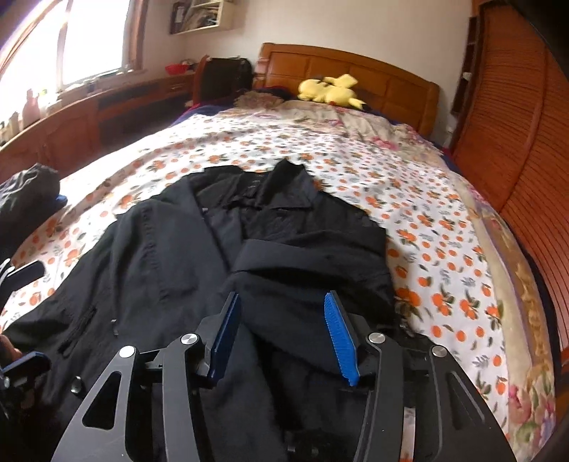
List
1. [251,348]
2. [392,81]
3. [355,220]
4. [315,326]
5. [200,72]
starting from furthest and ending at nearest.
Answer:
[392,81], [200,72], [355,220], [315,326], [251,348]

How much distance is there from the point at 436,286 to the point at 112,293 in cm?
49.4

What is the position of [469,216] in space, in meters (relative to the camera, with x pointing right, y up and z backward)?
(0.509, 0.069, -0.441)

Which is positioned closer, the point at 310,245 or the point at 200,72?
the point at 310,245

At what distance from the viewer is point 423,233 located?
1.360ft

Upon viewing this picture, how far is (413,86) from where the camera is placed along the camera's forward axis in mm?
1158

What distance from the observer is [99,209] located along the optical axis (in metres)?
0.341

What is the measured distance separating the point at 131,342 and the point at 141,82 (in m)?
1.590

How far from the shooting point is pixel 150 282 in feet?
0.786

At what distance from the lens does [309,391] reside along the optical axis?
171 mm

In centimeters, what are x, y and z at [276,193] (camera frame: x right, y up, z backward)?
(-1.6, 9.4, -42.3)

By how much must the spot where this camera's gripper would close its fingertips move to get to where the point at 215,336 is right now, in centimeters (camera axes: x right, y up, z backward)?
(-2.7, 0.1, 5.5)

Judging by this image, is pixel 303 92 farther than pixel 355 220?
Yes

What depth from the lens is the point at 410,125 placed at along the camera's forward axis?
132.2 cm

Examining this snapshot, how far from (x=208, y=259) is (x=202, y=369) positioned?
0.761 ft

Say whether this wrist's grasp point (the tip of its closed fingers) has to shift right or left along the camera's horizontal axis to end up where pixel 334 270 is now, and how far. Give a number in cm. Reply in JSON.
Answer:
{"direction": "right", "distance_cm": 5.2}

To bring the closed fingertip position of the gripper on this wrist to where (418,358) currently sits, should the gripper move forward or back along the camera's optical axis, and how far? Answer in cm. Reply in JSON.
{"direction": "back", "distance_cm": 6.6}

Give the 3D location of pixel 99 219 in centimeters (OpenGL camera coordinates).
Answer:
(-37.5, 4.6, -32.2)

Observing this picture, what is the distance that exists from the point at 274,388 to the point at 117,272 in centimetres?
24.4

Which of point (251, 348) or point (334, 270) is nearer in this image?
point (251, 348)

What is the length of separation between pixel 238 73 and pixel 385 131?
1102 mm

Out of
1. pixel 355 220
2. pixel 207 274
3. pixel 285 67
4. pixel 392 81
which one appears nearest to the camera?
pixel 207 274

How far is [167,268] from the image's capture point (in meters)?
0.260

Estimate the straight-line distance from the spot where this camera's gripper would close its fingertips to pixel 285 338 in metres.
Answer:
0.091

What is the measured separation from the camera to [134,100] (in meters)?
0.944

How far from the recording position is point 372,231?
325 mm

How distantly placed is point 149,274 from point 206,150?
46.6 cm
